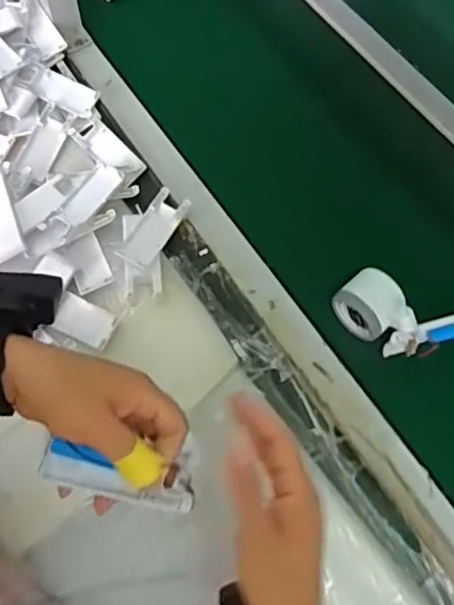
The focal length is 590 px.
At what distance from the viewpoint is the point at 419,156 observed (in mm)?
806

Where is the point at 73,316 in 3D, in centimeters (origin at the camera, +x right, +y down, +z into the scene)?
(-16.1, 1.0, 62.6)

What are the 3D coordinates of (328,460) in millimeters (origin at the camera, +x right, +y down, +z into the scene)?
(96, 143, 620)

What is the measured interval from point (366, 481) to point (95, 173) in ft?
1.388

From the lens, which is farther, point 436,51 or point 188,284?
point 436,51

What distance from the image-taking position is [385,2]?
0.851 m

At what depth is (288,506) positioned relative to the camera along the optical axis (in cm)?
40.8

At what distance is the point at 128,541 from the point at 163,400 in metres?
0.219

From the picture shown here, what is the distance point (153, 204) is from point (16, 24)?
31.0cm

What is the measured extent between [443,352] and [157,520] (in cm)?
40.6

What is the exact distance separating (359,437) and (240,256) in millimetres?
219

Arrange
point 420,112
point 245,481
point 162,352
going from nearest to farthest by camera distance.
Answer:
point 245,481
point 162,352
point 420,112

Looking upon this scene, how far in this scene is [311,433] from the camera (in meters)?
0.626

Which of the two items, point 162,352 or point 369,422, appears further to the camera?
point 369,422

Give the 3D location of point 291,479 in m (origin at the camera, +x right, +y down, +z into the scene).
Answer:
(0.041, 0.108, 0.417)

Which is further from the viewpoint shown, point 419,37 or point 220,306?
point 419,37

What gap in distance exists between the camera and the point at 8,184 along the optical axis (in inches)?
25.63

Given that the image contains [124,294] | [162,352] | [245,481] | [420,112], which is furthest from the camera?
[420,112]

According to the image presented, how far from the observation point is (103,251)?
64.9cm

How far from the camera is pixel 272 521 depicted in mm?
407

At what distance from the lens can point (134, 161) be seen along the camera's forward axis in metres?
0.680

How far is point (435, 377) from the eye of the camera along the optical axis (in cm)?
77.0

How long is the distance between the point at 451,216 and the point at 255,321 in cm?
33.4
